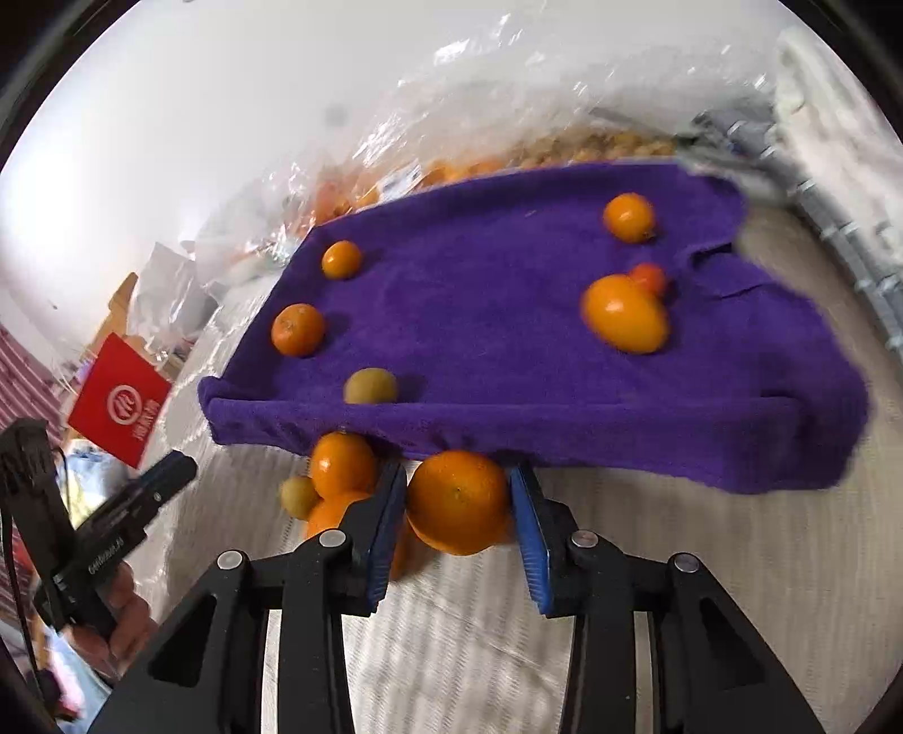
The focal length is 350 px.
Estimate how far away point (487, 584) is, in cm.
12.2
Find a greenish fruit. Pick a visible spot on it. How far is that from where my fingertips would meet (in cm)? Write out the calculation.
Where the fingertips would meet: pixel (461, 479), depth ≈ 12.9 cm
Greenish fruit: pixel (369, 386), depth ≈ 16.8 cm
Ahead = object depth - fingertip depth = 16.8 - 12.9 = 3.9 cm
Right of the fingertips ≈ -4.4 cm
Down from the fingertips ≈ -3.5 cm
Distance = sqrt(ahead^2 + right^2 + down^2) = sqrt(3.9^2 + (-4.4)^2 + (-3.5)^2) = 6.8 cm
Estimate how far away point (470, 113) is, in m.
0.274
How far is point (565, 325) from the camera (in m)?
0.173
